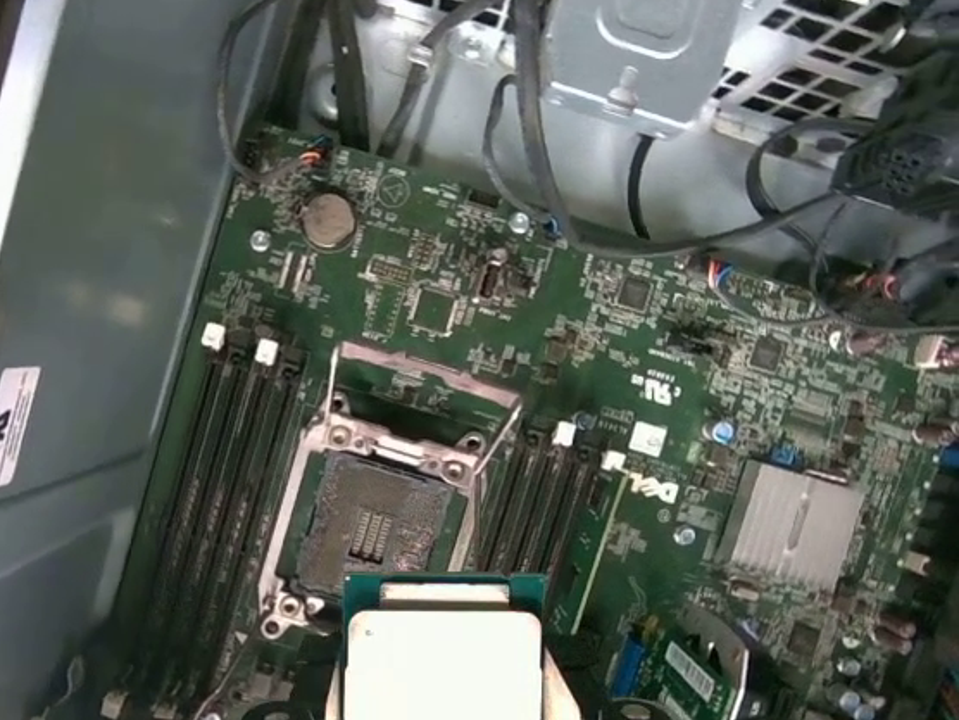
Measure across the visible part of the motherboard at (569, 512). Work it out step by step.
Actual size ≈ 31.8 cm
Edge pixels: (167, 412), (937, 605)
Apparent size = √((937 − 167)² + (605 − 412)²) = 794 px
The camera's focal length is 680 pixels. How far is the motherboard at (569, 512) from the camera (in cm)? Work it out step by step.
Depth = focal length × actual size ÷ apparent size = 680 × 31.8 ÷ 794 = 27.2 cm
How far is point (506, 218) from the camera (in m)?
0.27
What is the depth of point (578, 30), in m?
0.18
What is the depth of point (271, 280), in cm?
26.9
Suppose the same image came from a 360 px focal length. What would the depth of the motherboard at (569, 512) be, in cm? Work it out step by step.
Depth = focal length × actual size ÷ apparent size = 360 × 31.8 ÷ 794 = 14.4 cm
